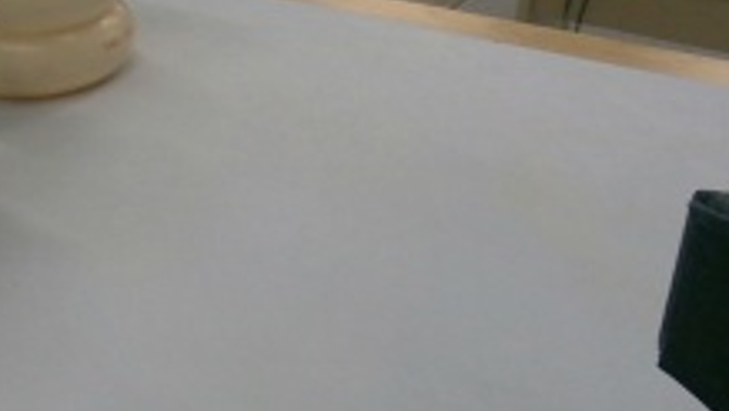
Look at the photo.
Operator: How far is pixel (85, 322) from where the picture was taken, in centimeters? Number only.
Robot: 21.8
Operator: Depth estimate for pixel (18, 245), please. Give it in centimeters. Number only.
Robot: 24.6
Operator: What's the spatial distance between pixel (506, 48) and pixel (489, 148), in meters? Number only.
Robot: 0.125
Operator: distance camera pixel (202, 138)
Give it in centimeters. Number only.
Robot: 32.2
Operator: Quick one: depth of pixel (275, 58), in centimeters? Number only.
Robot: 40.6
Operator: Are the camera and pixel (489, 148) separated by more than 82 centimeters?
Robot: no
